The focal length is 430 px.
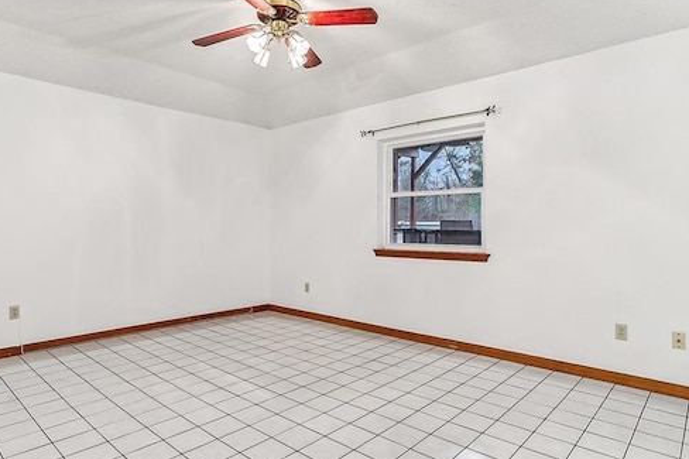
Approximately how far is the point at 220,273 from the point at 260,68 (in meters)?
2.30

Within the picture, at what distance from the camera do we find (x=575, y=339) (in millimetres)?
3118

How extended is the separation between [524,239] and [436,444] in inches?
72.9

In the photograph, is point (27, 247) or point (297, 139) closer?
point (27, 247)

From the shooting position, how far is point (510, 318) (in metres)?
3.42

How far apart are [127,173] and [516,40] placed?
11.7 feet

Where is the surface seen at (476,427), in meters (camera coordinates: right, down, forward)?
(0.70, 1.05, 2.28)

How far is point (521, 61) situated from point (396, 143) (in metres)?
1.36

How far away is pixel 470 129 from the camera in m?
3.74

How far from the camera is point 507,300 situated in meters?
3.44

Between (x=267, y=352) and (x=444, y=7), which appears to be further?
(x=267, y=352)

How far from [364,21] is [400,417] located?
2.16 m

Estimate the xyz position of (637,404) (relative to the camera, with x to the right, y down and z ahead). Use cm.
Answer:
(176, 105, 261)

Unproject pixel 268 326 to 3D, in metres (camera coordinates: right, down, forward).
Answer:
(-0.81, 1.04, 4.52)

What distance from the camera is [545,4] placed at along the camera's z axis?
274 centimetres

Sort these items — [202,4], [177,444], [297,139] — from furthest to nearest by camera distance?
[297,139] > [202,4] > [177,444]

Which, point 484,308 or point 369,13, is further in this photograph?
point 484,308

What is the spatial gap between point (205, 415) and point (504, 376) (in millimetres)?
2049

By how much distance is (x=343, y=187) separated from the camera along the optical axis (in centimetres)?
462

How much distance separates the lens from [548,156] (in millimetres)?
3249

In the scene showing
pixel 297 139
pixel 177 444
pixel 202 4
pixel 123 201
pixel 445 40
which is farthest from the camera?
pixel 297 139

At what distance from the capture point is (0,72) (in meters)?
3.33

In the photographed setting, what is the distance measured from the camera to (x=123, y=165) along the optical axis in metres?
4.09
